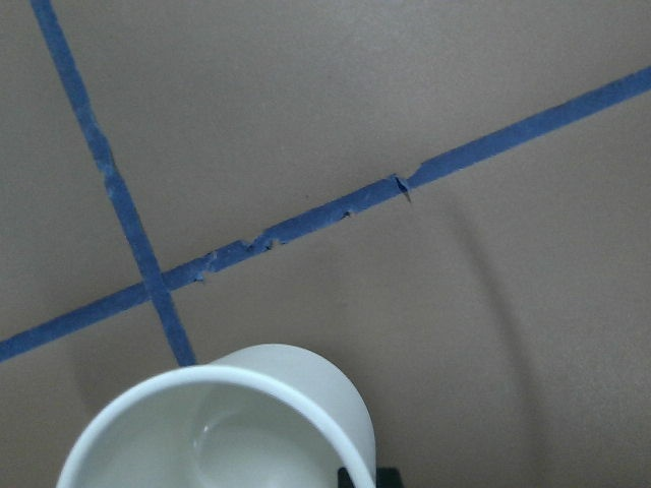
- Range to the surface at (398, 64) (centimeters)? Roughly is fine.
- 21 cm
- From the camera's point of view, is the surface at (524, 35) more than 9 cm away? (yes/no)
- yes
- Are the camera and the surface at (611, 293) separated by more than 10 cm? (yes/no)
- yes
- what is distance of the surface at (166, 368) to the camera
(in centimeters) Roughly is fine.
- 23 cm
